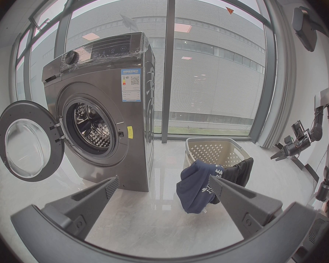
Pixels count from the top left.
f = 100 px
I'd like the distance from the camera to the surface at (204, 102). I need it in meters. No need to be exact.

Approx. 1.08 m.

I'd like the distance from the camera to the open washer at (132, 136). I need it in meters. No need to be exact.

Approx. 0.37 m.

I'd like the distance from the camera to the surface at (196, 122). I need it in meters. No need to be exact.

Approx. 1.21 m.

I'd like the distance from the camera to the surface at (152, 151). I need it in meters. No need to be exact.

Approx. 0.67 m.

